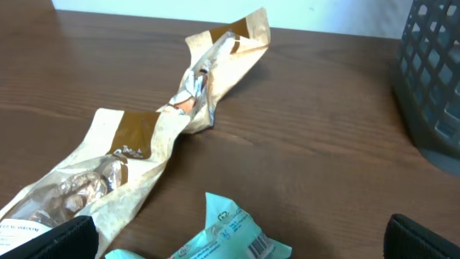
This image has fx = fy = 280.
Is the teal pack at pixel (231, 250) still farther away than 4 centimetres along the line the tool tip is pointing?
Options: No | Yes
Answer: Yes
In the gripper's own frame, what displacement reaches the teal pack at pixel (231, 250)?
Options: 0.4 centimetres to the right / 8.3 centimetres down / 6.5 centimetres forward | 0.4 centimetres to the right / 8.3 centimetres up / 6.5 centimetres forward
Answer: 0.4 centimetres to the right / 8.3 centimetres down / 6.5 centimetres forward
